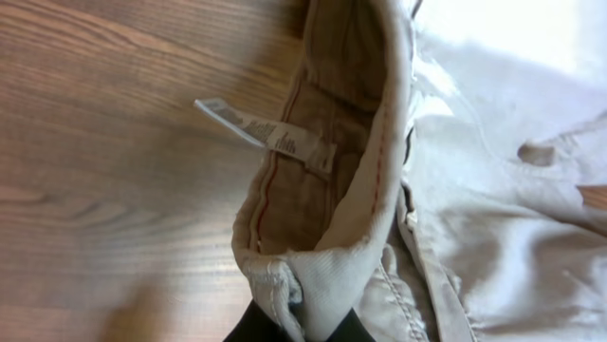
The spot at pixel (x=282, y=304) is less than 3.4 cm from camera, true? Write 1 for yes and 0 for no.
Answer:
0
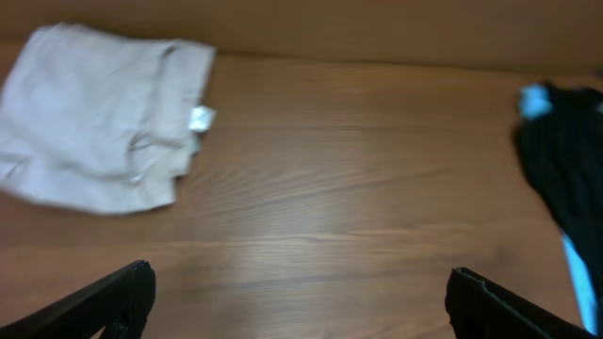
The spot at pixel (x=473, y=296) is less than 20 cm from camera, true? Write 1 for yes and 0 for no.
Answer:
1
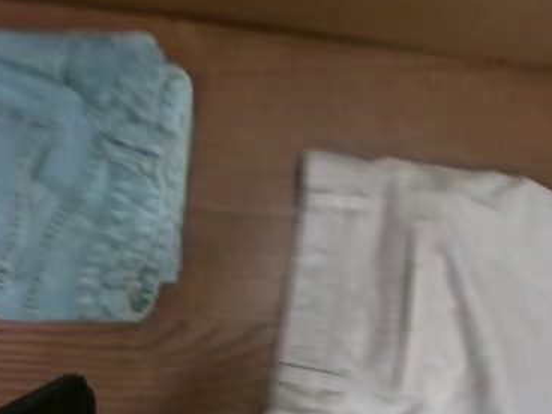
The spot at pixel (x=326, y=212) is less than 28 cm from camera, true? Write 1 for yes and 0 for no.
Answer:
0
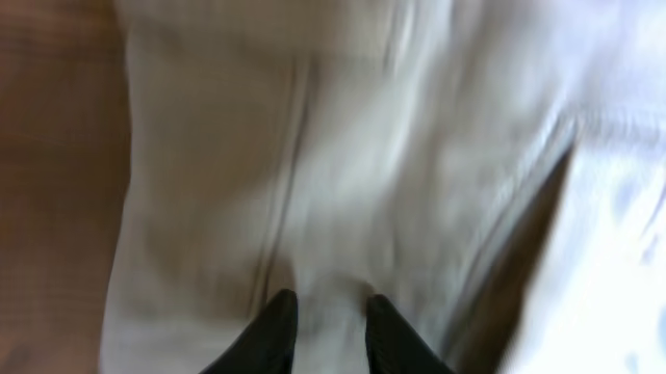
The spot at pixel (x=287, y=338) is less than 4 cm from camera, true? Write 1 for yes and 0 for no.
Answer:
0
